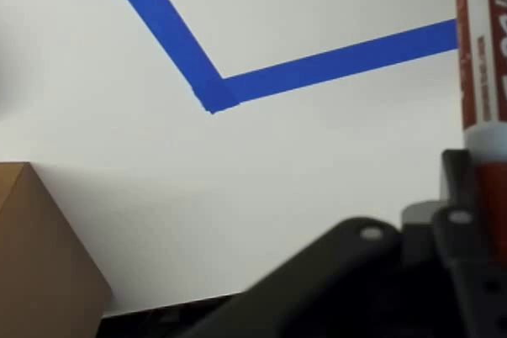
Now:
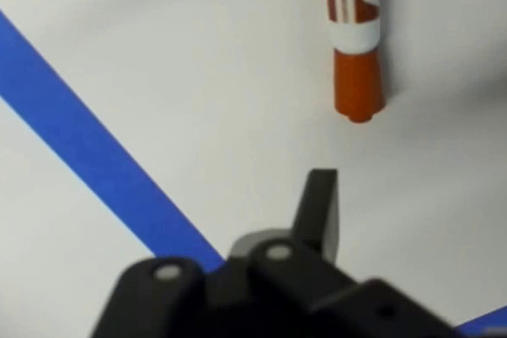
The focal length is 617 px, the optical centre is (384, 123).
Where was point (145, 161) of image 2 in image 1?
out of view
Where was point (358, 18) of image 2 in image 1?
out of view
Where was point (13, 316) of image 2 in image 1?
out of view
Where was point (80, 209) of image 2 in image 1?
out of view
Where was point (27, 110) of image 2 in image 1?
out of view
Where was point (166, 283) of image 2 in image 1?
on the gripper
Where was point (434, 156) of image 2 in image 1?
out of view
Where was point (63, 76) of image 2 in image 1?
out of view
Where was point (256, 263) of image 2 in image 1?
on the gripper
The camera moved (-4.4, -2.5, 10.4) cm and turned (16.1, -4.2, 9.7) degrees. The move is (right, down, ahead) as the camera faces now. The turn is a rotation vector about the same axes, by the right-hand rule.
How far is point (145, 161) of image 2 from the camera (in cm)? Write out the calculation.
Match in image 1: out of view, so can't triangulate
Depth ~ 23.9 cm
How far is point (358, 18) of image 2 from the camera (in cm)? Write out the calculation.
Match in image 1: out of view, so can't triangulate
Depth ~ 20.6 cm
